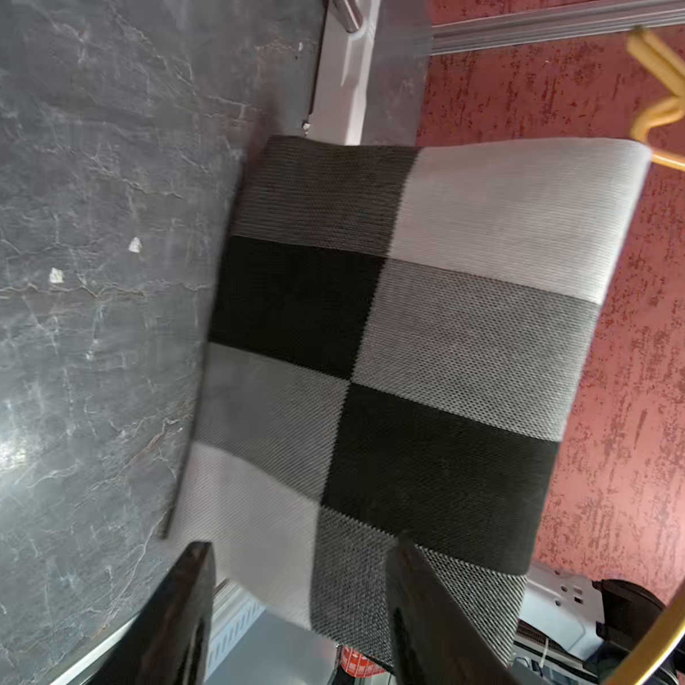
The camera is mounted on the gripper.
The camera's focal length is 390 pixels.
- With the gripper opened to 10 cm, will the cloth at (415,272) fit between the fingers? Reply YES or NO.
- NO
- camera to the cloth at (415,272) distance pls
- 23 cm
